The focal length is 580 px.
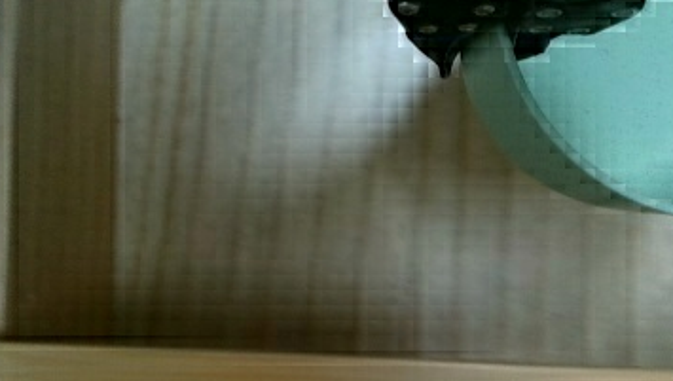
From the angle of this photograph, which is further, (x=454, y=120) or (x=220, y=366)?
(x=454, y=120)

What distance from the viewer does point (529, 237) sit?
10.19 inches

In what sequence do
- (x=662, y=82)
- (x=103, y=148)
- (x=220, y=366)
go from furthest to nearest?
(x=103, y=148), (x=662, y=82), (x=220, y=366)

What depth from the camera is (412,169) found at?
26.2 cm

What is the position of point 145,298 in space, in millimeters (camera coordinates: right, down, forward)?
(-82, 46, 256)

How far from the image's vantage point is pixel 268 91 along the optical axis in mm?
263

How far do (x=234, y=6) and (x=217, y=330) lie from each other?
144 millimetres

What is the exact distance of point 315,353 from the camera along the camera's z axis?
256 mm

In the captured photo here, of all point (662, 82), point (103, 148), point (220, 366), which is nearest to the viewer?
point (220, 366)

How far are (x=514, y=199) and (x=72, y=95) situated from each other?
0.609 ft

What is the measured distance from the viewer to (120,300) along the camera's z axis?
25.6cm

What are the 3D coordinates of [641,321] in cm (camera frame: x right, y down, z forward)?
(13.3, 5.7, 25.4)

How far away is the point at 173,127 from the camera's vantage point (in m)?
0.26

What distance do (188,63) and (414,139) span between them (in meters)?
0.11

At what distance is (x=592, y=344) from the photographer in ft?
0.83

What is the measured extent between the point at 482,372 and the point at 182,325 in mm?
144

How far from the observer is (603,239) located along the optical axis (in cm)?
25.8

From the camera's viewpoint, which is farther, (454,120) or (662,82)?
(454,120)

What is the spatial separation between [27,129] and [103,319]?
94 millimetres

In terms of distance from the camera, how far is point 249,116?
0.26m

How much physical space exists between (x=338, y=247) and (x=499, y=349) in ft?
0.27

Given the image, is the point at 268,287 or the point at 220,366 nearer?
the point at 220,366

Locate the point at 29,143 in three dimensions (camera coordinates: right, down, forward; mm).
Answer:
(-97, -15, 188)
